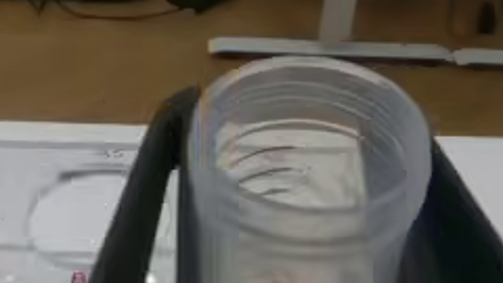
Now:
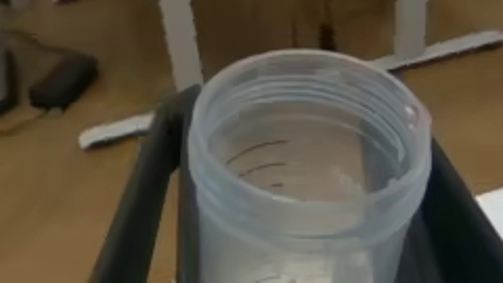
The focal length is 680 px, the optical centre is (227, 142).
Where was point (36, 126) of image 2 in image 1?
[167, 21]
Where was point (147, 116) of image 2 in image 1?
[282, 41]
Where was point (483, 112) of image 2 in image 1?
out of view
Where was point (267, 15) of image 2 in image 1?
out of view
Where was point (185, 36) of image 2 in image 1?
out of view
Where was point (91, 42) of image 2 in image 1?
out of view
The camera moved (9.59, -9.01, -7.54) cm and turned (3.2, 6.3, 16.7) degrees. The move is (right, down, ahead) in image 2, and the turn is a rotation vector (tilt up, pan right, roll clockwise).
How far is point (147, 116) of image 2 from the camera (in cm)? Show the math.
Match in image 1: (282, 41)
Lens distortion: small
Without the rotation = (282, 41) rotated by (-3.2, -6.3, -16.7) degrees = (182, 78)
Disparity in y = 78 - 116 = -38 px
Pixels from centre = 78 - 142 = -64 px
Depth = (focal length * move down - pixels from centre * move ahead) / disparity = (680 * (-9.01) - (-64) * (-7.54)) / (-38) = (-6126.8 - 482.56) / (-38) = -6609.36 / (-38) = 173.9 cm
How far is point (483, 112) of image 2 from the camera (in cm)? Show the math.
Match in image 1: out of view, so can't triangulate
Depth ~ 163.7 cm
